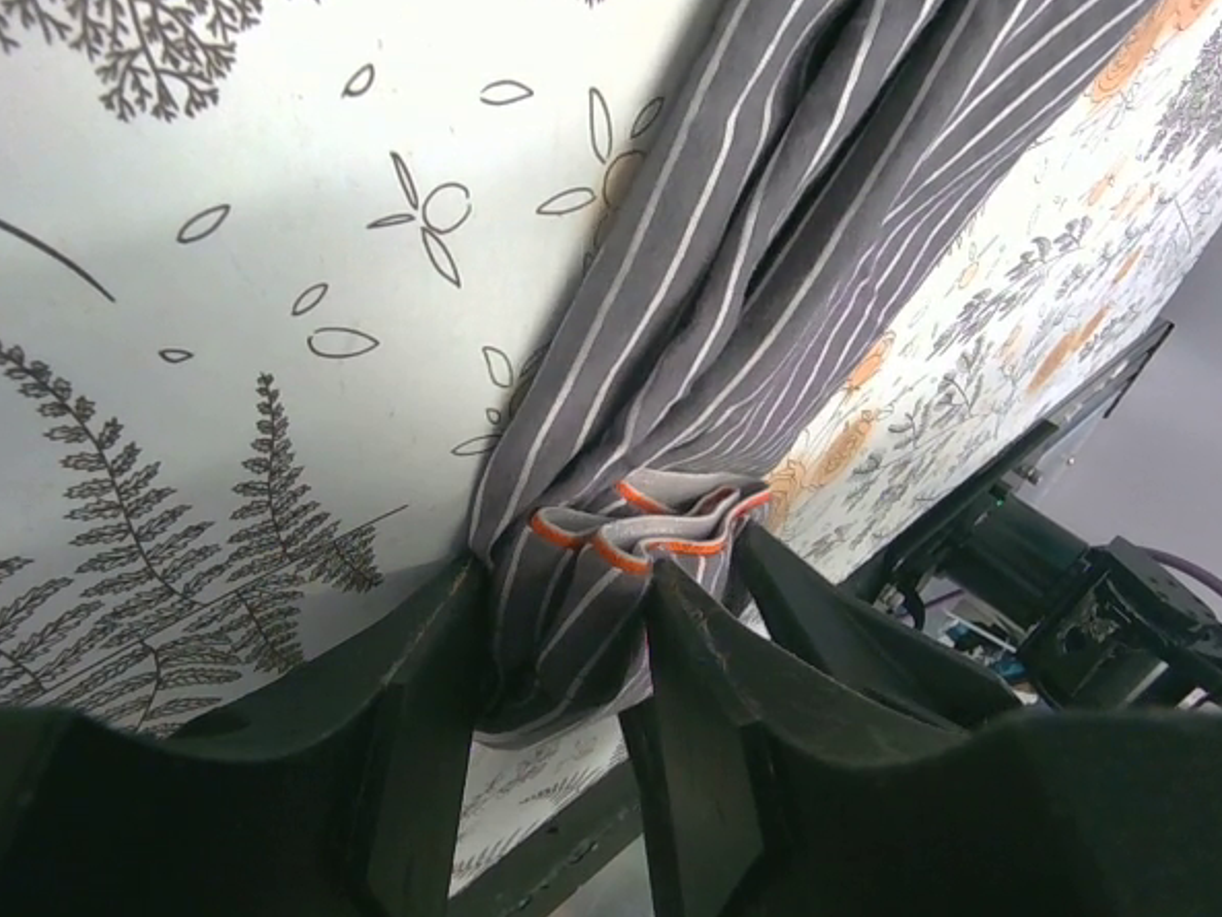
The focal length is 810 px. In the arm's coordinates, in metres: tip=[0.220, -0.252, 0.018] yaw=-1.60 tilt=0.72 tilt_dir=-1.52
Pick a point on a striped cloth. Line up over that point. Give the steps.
Striped cloth: pixel (856, 108)
Where the gripper would land: (559, 572)
Gap right in the image ≈ 0.059 m
Gap up in the image ≈ 0.069 m
Image right, in the arm's axes = (cos(yaw), sin(yaw)) = (cos(-1.60), sin(-1.60)) = (-0.029, -1.000)
Image up, in the arm's axes = (-sin(yaw), cos(yaw)) = (1.000, -0.029)
Move = gap right × image right + gap up × image up = 0.059 × (-0.029, -1.000) + 0.069 × (1.000, -0.029) = (0.067, -0.061) m
New position = tip + move = (0.220, -0.252) + (0.067, -0.061) = (0.287, -0.313) m
Distance to move = √(0.067² + (-0.061)²) = 0.091 m
Lined up to begin with (within 0.02 m)? 0.091 ≥ 0.02, so no
